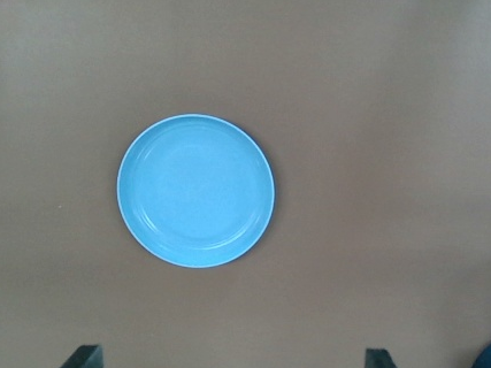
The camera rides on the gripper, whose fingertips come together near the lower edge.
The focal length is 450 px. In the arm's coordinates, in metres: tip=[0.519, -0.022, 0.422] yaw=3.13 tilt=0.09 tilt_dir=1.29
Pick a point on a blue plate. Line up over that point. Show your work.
Blue plate: at (197, 184)
Where the gripper would land: (263, 177)
Gap right in the picture ≈ -0.087 m
Gap up in the picture ≈ -0.009 m
Picture right, in the arm's axes = (cos(yaw), sin(yaw)) = (cos(3.13), sin(3.13)) = (-1.000, 0.012)
Picture up, in the arm's axes = (-sin(yaw), cos(yaw)) = (-0.012, -1.000)
Move = gap right * picture right + gap up * picture up = -0.087 * (-1.000, 0.012) + (-0.009) * (-0.012, -1.000) = (0.087, 0.008) m
Target = tip + move = (0.519, -0.022) + (0.087, 0.008) = (0.606, -0.014) m
Length of the move = sqrt(0.087^2 + 0.008^2) = 0.087 m
Lined up to begin with (within 0.02 m)? 0.087 >= 0.02, so no
